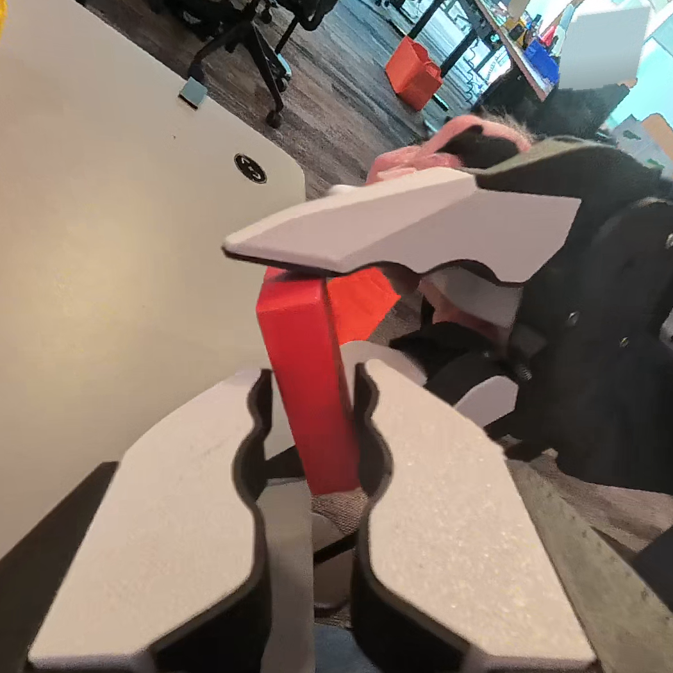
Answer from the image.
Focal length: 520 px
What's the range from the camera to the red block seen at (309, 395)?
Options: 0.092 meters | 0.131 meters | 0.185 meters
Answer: 0.131 meters
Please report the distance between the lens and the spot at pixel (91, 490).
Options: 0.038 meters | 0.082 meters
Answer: 0.082 meters
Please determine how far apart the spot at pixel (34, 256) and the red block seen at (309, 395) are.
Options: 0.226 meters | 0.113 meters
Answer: 0.226 meters
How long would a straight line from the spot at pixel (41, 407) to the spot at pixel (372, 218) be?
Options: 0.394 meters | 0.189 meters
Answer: 0.189 meters
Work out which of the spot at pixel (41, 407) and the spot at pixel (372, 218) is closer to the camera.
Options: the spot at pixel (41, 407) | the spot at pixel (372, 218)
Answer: the spot at pixel (372, 218)
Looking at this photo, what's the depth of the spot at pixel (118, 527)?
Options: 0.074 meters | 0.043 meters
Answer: 0.074 meters
